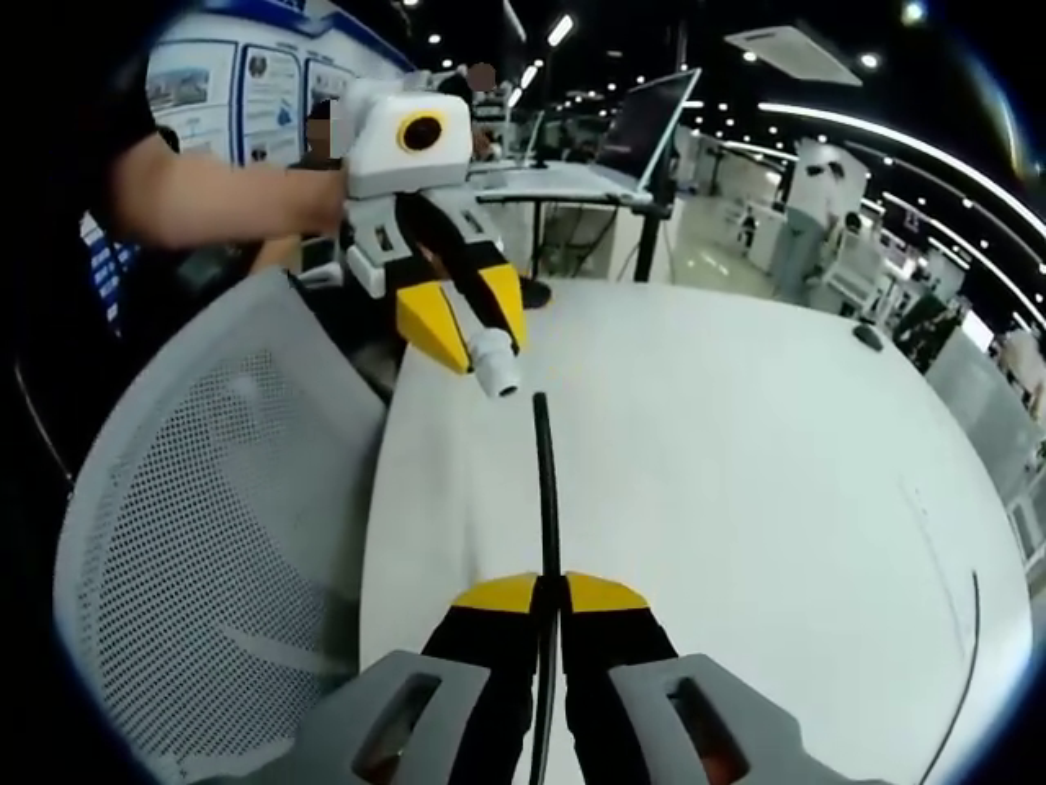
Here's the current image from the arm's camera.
In reality, the pale tube is 2.0 cm wide.
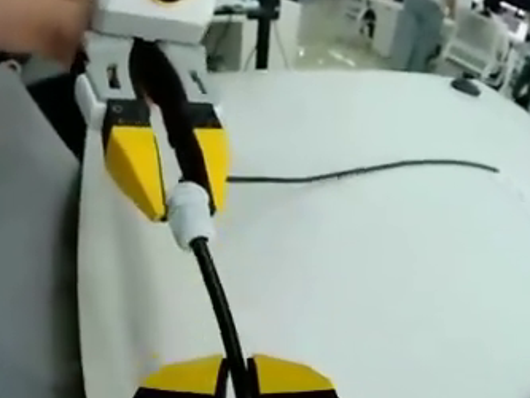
In reality, the gland is 1.8 cm wide.
